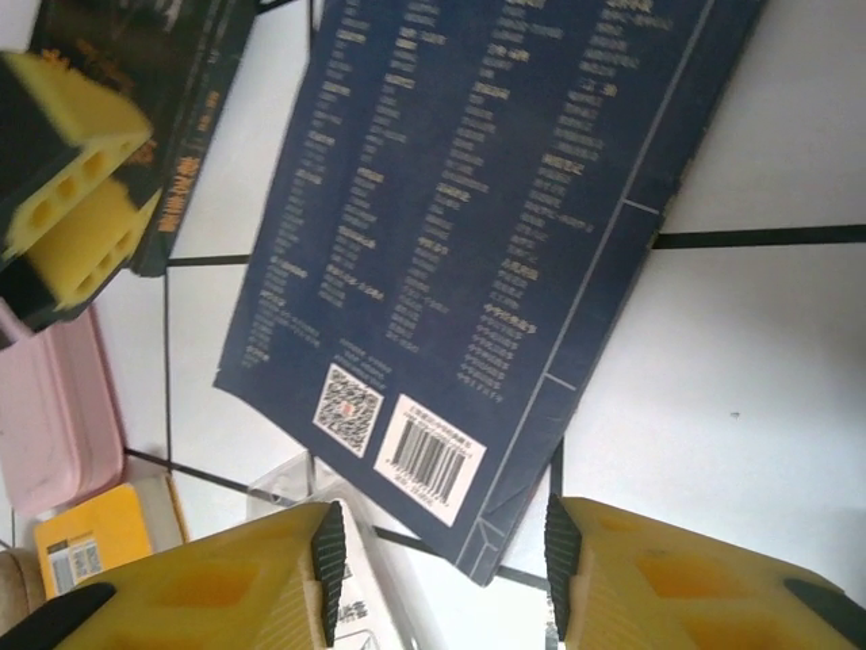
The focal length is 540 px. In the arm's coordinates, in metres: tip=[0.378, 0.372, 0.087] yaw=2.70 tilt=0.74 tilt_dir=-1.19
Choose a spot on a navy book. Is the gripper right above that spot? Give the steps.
Navy book: pixel (489, 152)
Going straight down, the gripper lands at: (580, 453)
Gap right in the image ≈ -0.018 m
Gap up in the image ≈ 0.085 m
Image right, in the arm's axes = (cos(yaw), sin(yaw)) = (cos(2.70), sin(2.70)) = (-0.904, 0.427)
Image up, in the arm's axes = (-sin(yaw), cos(yaw)) = (-0.427, -0.904)
Move = gap right × image right + gap up × image up = -0.018 × (-0.904, 0.427) + 0.085 × (-0.427, -0.904) = (-0.020, -0.085) m
Goal = tip + move = (0.378, 0.372) + (-0.020, -0.085) = (0.358, 0.287) m
Distance to move = √((-0.020)² + (-0.085)²) = 0.087 m
Lined up (within 0.02 m)? 0.087 ≥ 0.02, so no
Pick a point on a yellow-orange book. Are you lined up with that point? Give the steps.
Yellow-orange book: pixel (133, 522)
Going straight down, the gripper lands at: (580, 453)
Gap right in the image ≈ -0.213 m
Gap up in the image ≈ -0.051 m
Image right, in the arm's axes = (cos(yaw), sin(yaw)) = (cos(2.70), sin(2.70)) = (-0.904, 0.427)
Image up, in the arm's axes = (-sin(yaw), cos(yaw)) = (-0.427, -0.904)
Move = gap right × image right + gap up × image up = -0.213 × (-0.904, 0.427) + (-0.051) × (-0.427, -0.904) = (0.214, -0.045) m
Goal = tip + move = (0.378, 0.372) + (0.214, -0.045) = (0.592, 0.327) m
Distance to move = √(0.214² + (-0.045)²) = 0.219 m
Lined up (within 0.02 m)? 0.219 ≥ 0.02, so no
